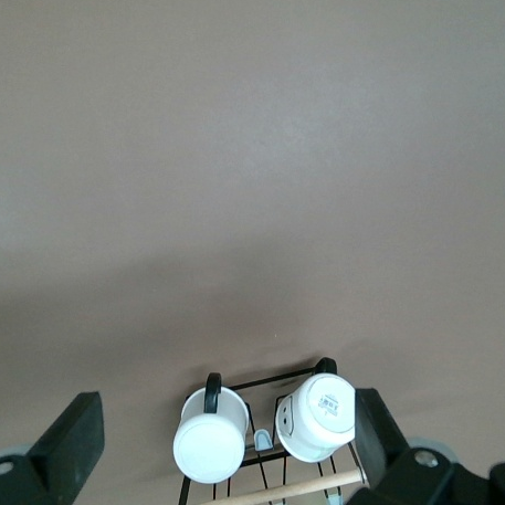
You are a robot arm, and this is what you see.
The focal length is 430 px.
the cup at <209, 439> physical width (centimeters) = 8.0
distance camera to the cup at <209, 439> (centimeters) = 51.4
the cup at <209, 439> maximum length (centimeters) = 11.9
